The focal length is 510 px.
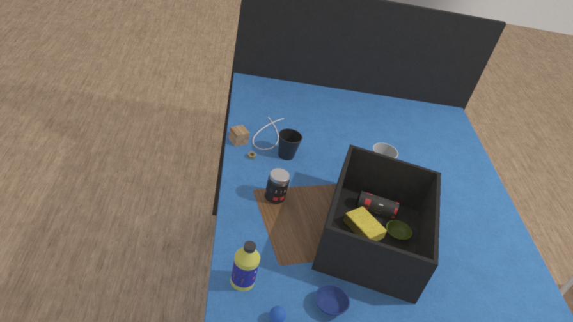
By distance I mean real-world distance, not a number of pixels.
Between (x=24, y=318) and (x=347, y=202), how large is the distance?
143.2cm

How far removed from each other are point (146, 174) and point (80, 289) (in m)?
0.809

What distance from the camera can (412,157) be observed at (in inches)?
76.05

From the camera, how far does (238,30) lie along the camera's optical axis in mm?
2053

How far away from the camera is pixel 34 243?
2.362 metres

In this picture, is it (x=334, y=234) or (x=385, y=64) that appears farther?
(x=385, y=64)

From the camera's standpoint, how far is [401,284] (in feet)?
4.457

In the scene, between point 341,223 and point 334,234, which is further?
point 341,223

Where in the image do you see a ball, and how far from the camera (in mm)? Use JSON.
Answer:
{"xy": [277, 314], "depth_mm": 1237}

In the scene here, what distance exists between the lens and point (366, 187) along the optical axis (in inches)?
66.57

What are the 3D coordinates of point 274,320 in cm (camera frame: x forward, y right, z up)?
(124.0, -3.1, -39.1)

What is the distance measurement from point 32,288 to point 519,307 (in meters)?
1.913

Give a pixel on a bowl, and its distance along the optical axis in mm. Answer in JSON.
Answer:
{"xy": [332, 299], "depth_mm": 1343}

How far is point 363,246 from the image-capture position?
4.309 ft

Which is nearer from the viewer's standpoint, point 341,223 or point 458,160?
point 341,223

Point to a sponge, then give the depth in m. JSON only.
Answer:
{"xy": [364, 224], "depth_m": 1.532}

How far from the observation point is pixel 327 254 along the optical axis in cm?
136.6

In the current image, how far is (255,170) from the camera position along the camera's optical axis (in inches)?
66.85

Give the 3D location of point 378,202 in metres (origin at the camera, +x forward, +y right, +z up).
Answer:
(1.611, 0.292, -0.133)

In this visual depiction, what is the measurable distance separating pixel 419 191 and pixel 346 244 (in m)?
0.438
